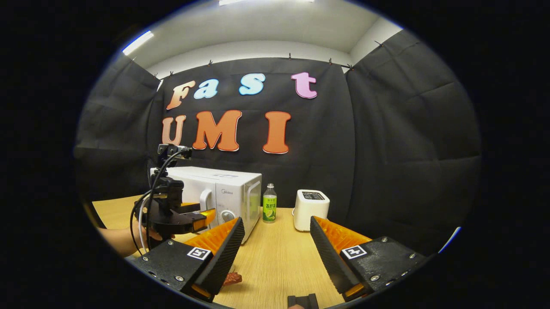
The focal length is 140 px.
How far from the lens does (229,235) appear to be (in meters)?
0.103

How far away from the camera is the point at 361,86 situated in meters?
0.761

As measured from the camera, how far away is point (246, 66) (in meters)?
0.880

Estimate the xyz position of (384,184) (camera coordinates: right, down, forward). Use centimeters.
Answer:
(61.5, 17.2, 58.5)

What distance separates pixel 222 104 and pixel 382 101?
3.640 ft

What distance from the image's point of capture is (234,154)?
855 millimetres

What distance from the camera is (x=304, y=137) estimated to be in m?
0.850

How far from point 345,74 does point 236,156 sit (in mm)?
1240

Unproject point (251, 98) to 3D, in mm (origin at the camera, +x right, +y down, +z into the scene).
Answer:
(-176, -473, 865)

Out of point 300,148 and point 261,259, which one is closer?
point 261,259

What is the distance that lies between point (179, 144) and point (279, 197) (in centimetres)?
86.8

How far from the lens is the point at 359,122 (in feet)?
2.642

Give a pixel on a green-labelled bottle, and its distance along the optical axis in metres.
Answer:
[269,209], 0.599 metres

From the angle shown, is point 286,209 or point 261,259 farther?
point 286,209

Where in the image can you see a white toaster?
(311, 209)

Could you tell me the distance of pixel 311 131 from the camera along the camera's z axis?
0.850 meters

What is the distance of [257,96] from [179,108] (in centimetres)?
68.6

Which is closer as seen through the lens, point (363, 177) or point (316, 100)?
point (363, 177)

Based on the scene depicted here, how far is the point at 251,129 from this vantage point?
0.858 m
